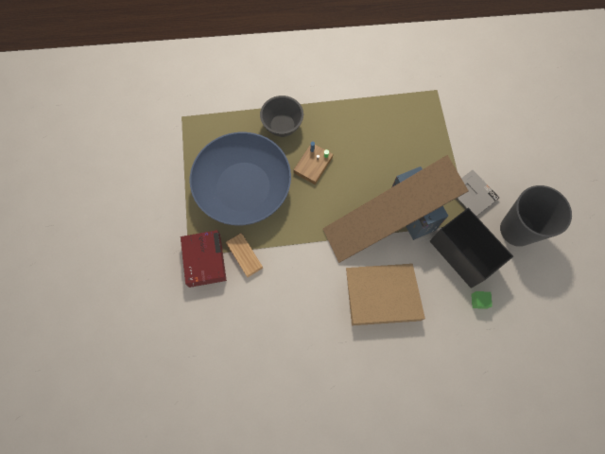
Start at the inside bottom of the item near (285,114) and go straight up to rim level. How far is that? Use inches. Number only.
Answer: 1.5
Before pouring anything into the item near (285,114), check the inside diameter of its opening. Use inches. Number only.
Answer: 2.9
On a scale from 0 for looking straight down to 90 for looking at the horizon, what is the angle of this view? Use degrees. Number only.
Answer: 18
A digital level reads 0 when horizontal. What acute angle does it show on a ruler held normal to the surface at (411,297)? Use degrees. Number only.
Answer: 74
